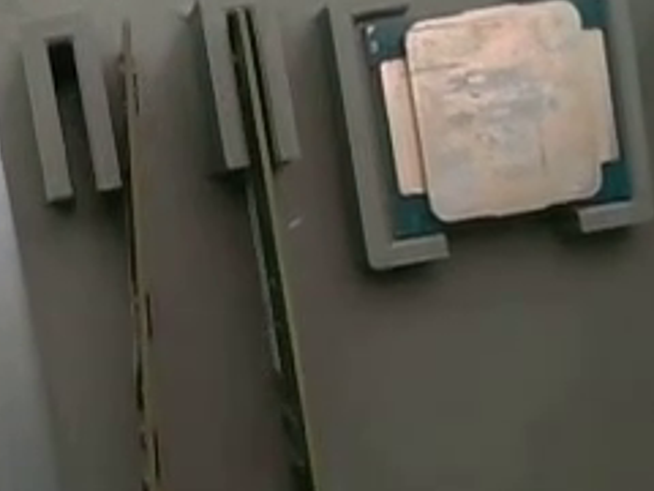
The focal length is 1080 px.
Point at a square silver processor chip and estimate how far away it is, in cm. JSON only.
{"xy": [510, 80], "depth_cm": 22.7}
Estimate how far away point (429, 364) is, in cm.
24.2
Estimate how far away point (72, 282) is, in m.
0.23
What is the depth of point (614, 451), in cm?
24.7
